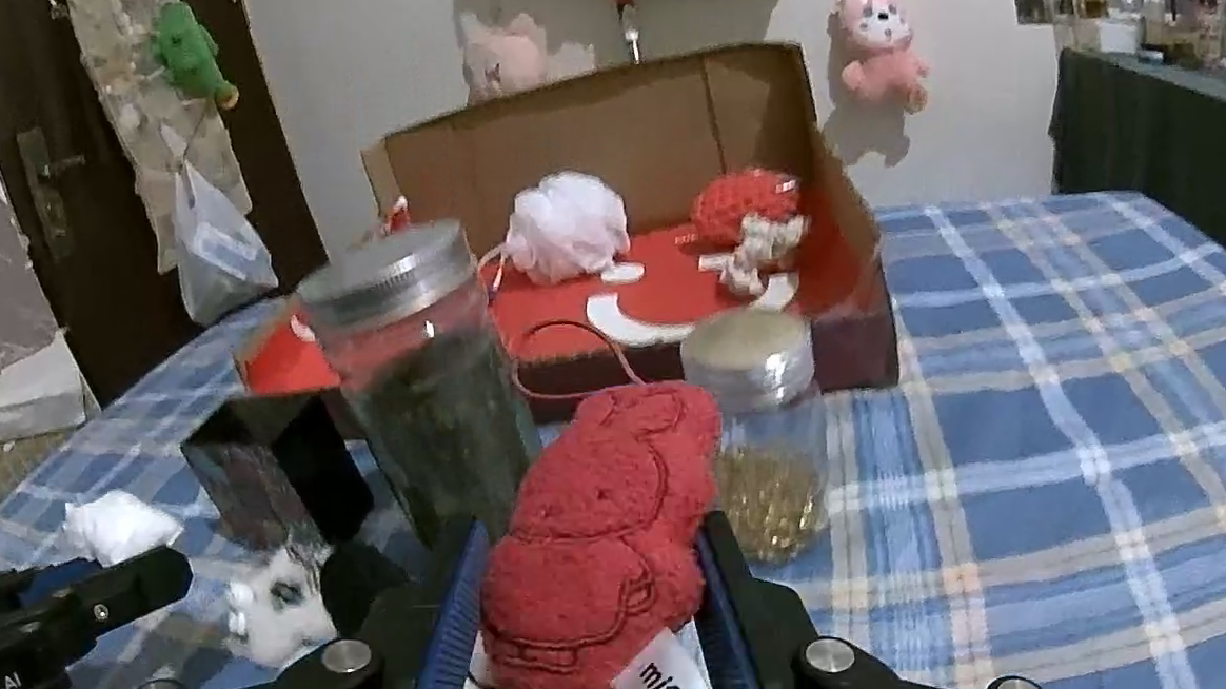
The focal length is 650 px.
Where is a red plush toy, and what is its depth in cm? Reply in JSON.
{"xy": [596, 566], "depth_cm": 10.0}
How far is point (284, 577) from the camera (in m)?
0.243
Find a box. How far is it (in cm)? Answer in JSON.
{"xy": [654, 129], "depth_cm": 48.1}
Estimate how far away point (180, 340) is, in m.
1.172
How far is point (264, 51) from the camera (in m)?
1.400
